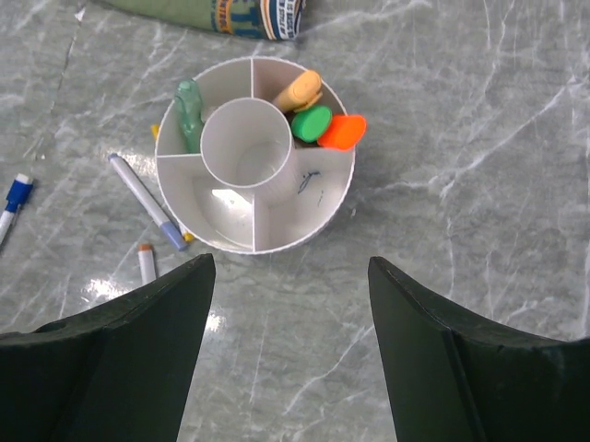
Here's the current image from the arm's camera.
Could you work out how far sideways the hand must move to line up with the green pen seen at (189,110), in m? About 0.083 m to the left.
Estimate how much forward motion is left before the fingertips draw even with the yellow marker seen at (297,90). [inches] The yellow marker seen at (297,90): 4.9 in.
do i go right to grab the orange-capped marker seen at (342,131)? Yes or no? Yes
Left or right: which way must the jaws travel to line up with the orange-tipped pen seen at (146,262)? The orange-tipped pen seen at (146,262)? left.
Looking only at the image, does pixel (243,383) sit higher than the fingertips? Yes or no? No.
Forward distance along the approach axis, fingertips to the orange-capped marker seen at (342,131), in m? 0.114 m or so.
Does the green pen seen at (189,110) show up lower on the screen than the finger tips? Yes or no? No.
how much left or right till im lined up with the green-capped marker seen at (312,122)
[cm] Maybe 1.1 cm to the right.
